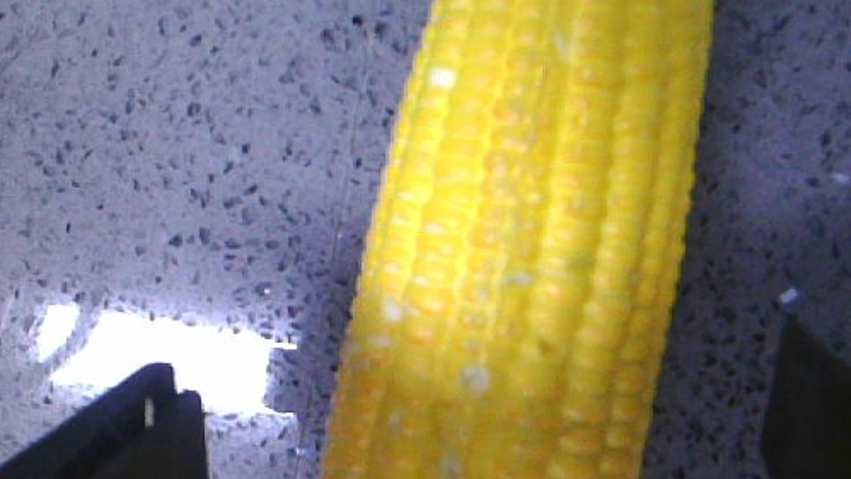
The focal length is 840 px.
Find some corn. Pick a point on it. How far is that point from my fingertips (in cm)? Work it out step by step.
Where the fingertips would meet: at (485, 418), depth ~ 11.7 cm
Corn: at (505, 345), depth ~ 12.0 cm
Ahead = object depth - fingertip depth = 12.0 - 11.7 = 0.3 cm
Right of the fingertips ~ 0.3 cm
Down from the fingertips ~ -0.9 cm
Straight-line distance = sqrt(ahead**2 + right**2 + down**2) = sqrt(0.3**2 + 0.3**2 + (-0.9)**2) = 1.0 cm
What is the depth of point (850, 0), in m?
0.166
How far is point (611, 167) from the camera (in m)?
0.123
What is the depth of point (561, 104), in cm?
12.2
